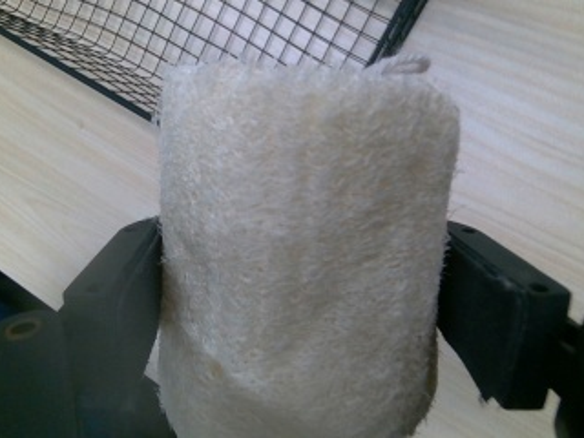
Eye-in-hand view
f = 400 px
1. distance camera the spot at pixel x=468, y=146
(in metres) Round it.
The camera is 0.24 m from the spot at pixel x=468, y=146.
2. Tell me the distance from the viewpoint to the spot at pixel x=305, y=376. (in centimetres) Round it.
About 7 cm.
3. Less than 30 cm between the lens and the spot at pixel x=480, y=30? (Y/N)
Y
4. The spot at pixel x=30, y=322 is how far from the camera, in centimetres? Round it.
Somewhere near 6 cm.
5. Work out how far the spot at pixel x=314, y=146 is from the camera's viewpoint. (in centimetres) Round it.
6 cm from the camera.
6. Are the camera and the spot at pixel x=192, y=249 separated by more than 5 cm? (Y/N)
Y
